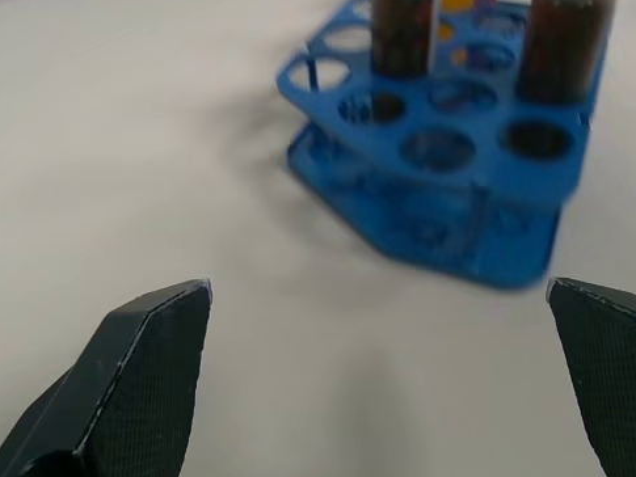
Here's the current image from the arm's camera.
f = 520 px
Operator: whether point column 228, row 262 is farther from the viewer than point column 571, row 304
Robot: Yes
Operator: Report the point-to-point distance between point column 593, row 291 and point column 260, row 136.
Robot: 21.1cm
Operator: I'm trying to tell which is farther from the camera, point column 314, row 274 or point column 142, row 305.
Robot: Point column 314, row 274
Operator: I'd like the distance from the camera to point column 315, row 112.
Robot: 21.1cm
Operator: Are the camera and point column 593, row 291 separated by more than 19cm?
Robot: No
